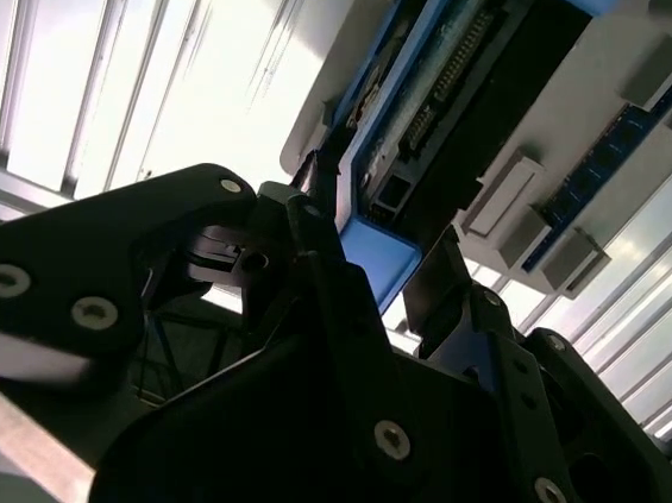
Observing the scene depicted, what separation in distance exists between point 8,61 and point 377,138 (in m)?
0.234

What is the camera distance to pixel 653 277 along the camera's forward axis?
0.321 m

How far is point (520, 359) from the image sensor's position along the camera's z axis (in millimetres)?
94

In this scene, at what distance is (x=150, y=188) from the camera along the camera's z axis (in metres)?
0.093

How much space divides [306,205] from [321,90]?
0.157 meters

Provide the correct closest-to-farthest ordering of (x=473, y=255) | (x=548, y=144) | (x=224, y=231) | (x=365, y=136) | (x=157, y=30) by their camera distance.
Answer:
1. (x=224, y=231)
2. (x=365, y=136)
3. (x=157, y=30)
4. (x=548, y=144)
5. (x=473, y=255)

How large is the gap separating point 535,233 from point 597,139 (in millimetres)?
63

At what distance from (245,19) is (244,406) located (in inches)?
8.86

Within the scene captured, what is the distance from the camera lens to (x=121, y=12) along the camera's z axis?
0.784 feet

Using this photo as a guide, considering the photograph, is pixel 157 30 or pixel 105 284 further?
pixel 157 30

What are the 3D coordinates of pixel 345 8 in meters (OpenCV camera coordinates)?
(0.005, -0.124, 0.236)

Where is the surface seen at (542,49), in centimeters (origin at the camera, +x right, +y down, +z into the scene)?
(4.5, -4.4, 10.0)

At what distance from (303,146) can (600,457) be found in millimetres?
214

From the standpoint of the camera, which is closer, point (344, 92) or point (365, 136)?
point (365, 136)

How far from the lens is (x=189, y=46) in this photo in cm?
24.7

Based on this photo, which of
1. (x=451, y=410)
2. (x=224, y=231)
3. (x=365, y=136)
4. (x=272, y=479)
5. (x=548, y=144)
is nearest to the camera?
(x=272, y=479)

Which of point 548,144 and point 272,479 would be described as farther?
point 548,144

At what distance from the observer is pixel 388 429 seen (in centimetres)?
6.5

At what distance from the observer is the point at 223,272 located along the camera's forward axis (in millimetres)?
108

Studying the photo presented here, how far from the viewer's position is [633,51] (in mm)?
239

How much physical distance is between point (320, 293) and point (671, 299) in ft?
1.135

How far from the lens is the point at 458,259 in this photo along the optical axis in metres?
0.134

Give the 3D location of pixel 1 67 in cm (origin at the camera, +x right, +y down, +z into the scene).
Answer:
(-18.2, -10.0, 25.3)
